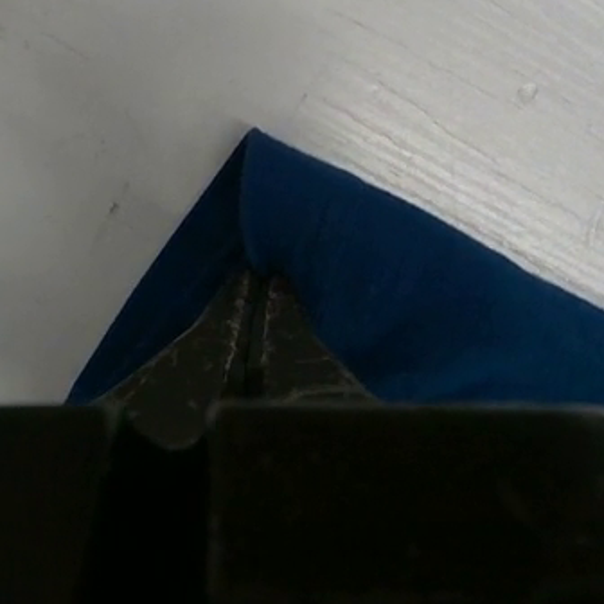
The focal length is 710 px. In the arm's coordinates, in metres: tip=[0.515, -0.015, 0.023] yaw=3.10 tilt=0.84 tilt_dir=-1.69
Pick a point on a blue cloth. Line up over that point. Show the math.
Blue cloth: pixel (435, 320)
Going straight down, the gripper lands at: (261, 286)
Offset right in the picture ≈ 0.037 m
Offset up in the picture ≈ -0.006 m
Picture right, in the arm's axes = (cos(yaw), sin(yaw)) = (cos(3.10), sin(3.10)) = (-0.999, 0.042)
Picture up, in the arm's axes = (-sin(yaw), cos(yaw)) = (-0.042, -0.999)
Move = offset right × picture right + offset up × picture up = 0.037 × (-0.999, 0.042) + (-0.006) × (-0.042, -0.999) = (-0.037, 0.008) m
Goal = tip + move = (0.515, -0.015) + (-0.037, 0.008) = (0.478, -0.007) m
Length of the move = √((-0.037)² + 0.008²) = 0.038 m
Lined up already (within 0.02 m)? 0.038 ≥ 0.02, so no
